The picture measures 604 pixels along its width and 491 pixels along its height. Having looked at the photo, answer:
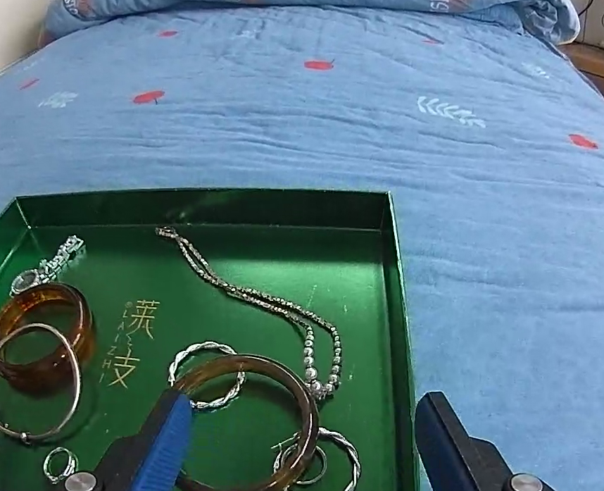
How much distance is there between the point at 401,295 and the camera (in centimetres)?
21.5

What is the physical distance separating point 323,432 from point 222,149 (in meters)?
0.302

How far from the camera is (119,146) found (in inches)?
16.89

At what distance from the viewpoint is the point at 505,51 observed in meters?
0.797

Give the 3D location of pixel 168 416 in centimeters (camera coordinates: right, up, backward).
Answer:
(-3.1, -3.9, -9.1)

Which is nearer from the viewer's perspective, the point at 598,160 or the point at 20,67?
the point at 598,160

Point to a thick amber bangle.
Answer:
(46, 321)

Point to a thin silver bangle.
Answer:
(71,395)

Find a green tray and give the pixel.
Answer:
(405, 296)

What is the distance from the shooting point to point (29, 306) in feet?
0.805

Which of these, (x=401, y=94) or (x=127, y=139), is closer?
(x=127, y=139)

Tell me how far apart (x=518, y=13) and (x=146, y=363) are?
123.1 cm

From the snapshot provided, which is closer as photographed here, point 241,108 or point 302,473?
point 302,473

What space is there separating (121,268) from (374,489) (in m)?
0.215

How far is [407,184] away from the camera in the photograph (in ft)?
1.190

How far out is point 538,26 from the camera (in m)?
0.959

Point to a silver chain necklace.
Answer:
(250, 292)

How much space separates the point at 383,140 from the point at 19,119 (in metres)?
0.531

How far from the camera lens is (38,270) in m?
0.272

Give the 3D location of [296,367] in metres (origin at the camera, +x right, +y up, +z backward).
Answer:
(-0.003, -0.063, -0.221)

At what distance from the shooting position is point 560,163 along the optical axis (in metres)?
0.407
